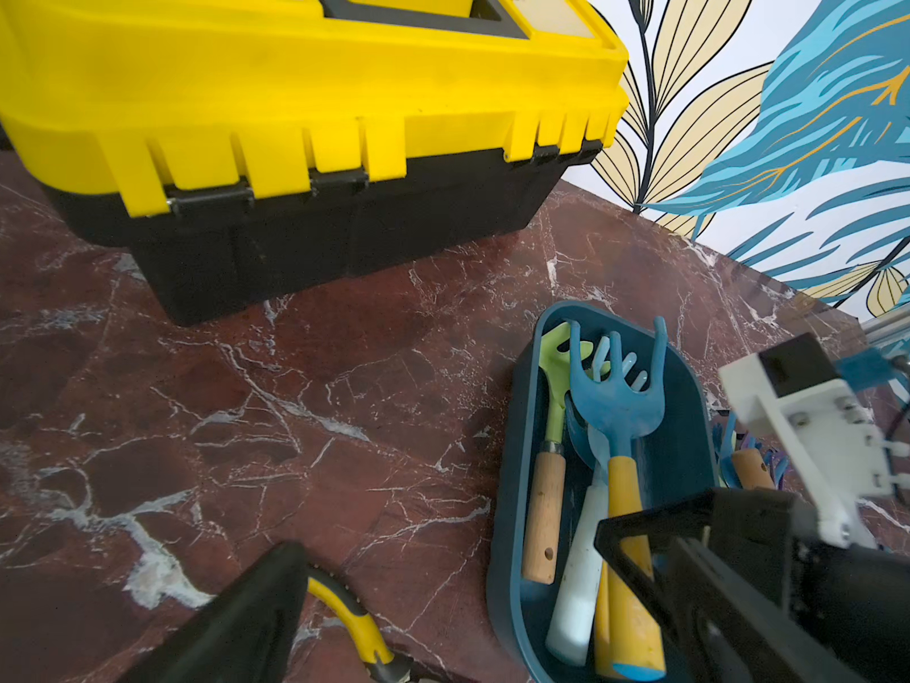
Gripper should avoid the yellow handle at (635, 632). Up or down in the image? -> up
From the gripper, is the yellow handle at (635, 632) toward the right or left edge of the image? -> right
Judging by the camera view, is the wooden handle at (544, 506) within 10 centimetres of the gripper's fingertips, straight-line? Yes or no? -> no
